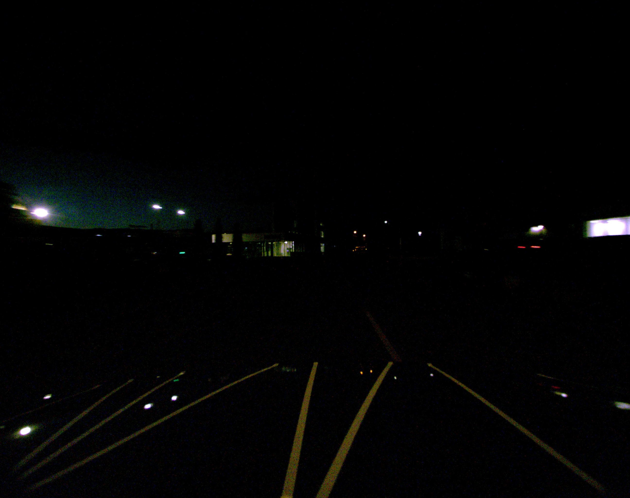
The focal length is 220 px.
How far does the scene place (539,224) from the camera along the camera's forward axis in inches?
1540

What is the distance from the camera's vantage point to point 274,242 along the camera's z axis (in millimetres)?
47059

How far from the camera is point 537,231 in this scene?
105 feet

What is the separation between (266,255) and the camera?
4530 cm

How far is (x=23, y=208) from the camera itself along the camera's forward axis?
15910 millimetres

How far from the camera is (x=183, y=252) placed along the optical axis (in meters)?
21.2

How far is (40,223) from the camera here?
37.7 meters

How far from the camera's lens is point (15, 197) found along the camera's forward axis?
16.1m

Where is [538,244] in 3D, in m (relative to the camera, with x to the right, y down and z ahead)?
(16.90, -0.52, 16.85)

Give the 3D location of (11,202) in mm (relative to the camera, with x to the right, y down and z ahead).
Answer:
(-21137, -3383, 15347)

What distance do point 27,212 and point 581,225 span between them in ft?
162

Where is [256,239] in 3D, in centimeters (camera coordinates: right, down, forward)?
(-1160, -236, 4307)

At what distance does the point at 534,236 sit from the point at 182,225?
5350 cm

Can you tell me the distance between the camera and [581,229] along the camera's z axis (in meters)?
23.0
